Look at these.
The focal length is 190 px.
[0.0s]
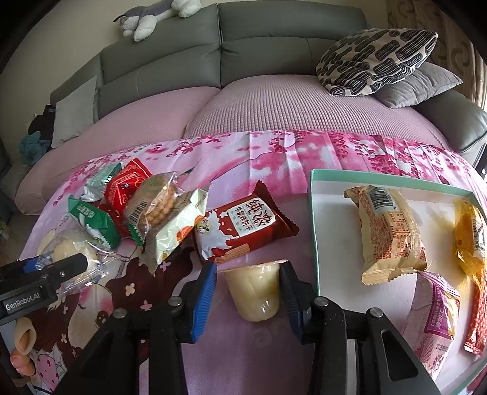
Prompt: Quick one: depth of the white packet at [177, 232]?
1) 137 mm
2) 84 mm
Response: 1

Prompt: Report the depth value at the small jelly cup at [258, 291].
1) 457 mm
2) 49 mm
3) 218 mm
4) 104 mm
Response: 4

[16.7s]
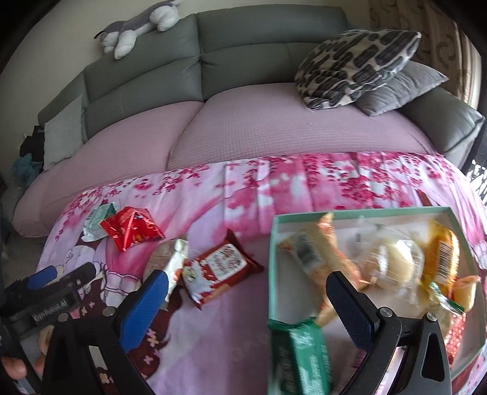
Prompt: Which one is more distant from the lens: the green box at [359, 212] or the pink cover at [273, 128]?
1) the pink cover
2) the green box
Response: 1

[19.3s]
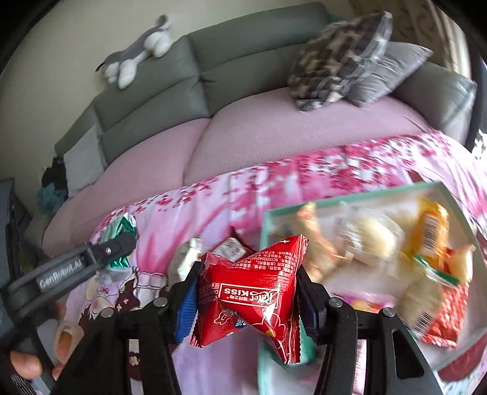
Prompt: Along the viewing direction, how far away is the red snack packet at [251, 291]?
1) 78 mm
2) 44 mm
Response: 1

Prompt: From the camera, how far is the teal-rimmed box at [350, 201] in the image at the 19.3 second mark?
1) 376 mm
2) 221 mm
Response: 2

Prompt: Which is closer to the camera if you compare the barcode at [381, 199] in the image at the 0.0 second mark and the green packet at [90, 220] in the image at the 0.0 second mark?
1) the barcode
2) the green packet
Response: 1

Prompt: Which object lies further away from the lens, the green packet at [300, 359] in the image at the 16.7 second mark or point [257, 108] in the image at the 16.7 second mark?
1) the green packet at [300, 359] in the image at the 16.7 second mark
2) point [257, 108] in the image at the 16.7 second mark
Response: 2

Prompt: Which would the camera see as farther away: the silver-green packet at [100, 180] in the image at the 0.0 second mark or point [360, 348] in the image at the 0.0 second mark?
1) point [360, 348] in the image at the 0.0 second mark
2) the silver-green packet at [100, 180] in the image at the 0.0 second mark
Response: 2

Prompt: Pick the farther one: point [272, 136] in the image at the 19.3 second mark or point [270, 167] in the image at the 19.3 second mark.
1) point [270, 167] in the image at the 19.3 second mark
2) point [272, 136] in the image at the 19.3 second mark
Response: 2

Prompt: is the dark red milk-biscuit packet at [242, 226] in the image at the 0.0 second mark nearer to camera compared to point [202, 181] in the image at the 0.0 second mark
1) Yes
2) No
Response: 1

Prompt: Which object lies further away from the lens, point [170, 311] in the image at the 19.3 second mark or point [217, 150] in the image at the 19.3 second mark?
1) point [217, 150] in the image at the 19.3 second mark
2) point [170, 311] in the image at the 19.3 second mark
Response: 1

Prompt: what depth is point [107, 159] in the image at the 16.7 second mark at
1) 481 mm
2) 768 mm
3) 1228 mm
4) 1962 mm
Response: 1

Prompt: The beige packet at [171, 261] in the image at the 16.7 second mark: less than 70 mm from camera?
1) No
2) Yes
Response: 1

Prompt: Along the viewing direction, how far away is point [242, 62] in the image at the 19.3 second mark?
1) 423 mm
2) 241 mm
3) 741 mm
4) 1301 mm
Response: 3

